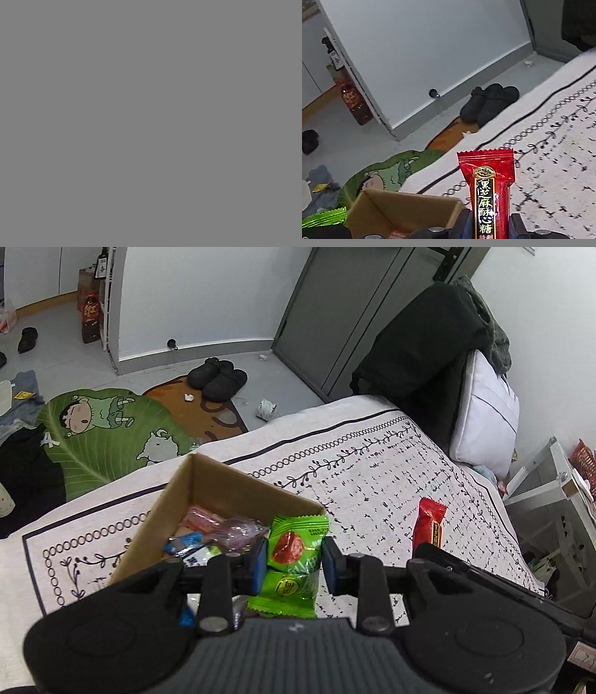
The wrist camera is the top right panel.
The z-distance from the camera to the spot at (466, 1) is 135.1 cm.
Between the red candy at (489, 202) and the spot at (542, 160), the distance is 26.7 cm.
Out of the red candy at (489, 202) and the spot at (587, 29), the one further from the camera is the spot at (587, 29).
The estimated depth of the spot at (378, 120) from the camera is 157.8 cm.
